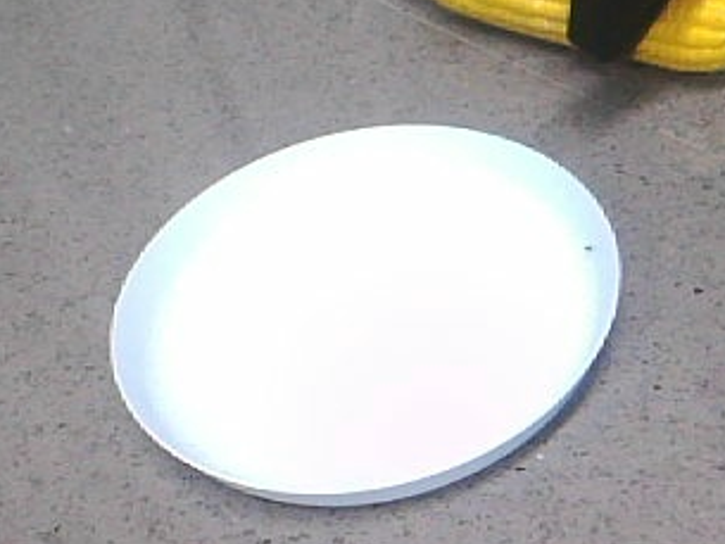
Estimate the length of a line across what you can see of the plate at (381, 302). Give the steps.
True size ≈ 17.9 cm
Edges: (112, 358), (618, 274)
Apparent size = √((618 − 112)² + (358 − 274)²) = 513 px
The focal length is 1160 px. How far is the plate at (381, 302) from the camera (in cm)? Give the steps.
Distance from the camera = focal length × true size ÷ apparent size = 1160 × 17.9 ÷ 513 = 40.5 cm
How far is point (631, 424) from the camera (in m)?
0.381
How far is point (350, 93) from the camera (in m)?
0.526
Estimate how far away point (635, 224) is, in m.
0.441
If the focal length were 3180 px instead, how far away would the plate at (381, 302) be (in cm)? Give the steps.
Distance from the camera = focal length × true size ÷ apparent size = 3180 × 17.9 ÷ 513 = 111.0 cm
